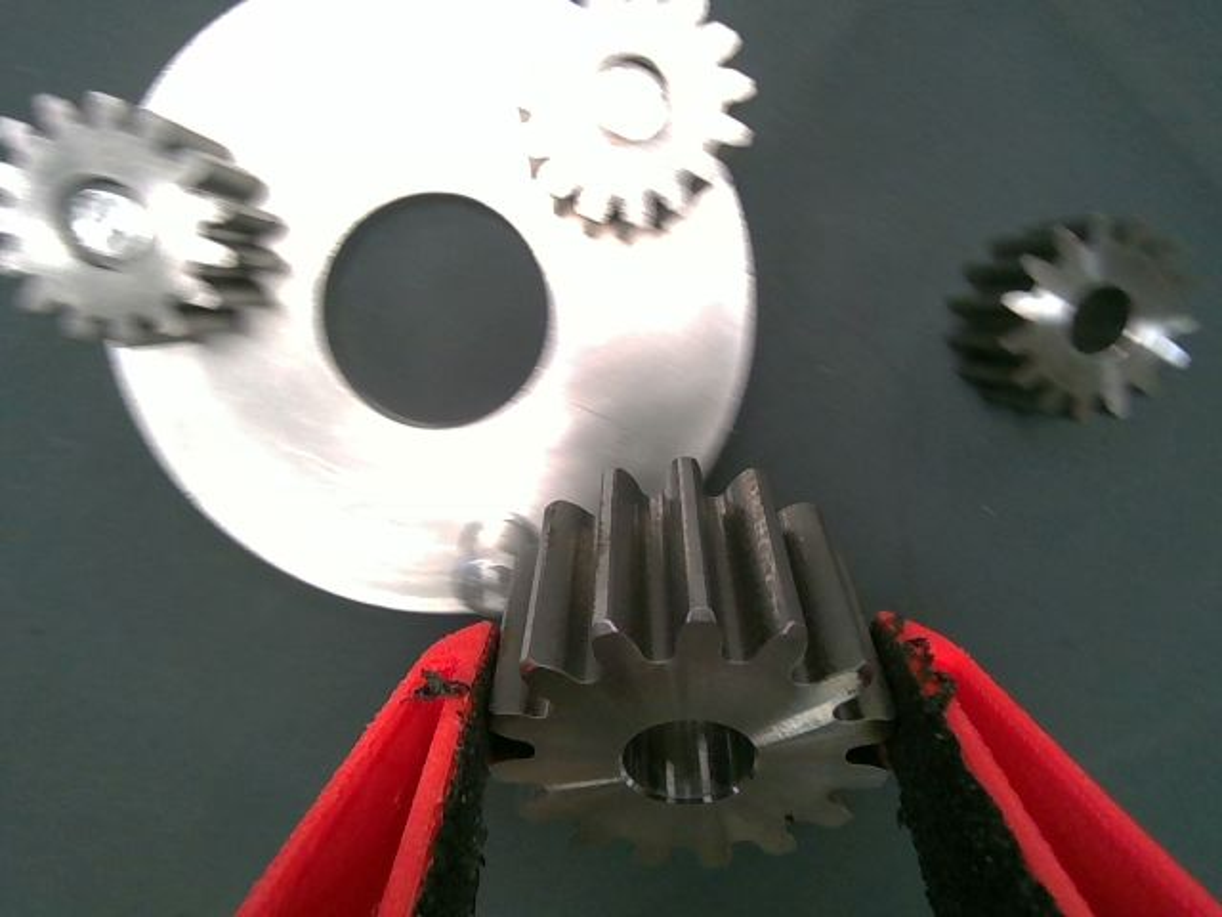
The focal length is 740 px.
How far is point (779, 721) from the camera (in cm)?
8.2
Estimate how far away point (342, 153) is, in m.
0.15
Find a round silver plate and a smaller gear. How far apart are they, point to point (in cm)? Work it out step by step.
Round silver plate: pixel (358, 104), depth ≈ 14.9 cm
Smaller gear: pixel (134, 228), depth ≈ 12.8 cm
Offset across the image ≈ 4.5 cm
Depth offset = 14.9 − 12.8 = 2.1 cm
Straight-line distance = √(offset across the image² + depth offset²) = √(4.5² + 2.1²) = 5.0 cm
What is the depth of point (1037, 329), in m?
0.15
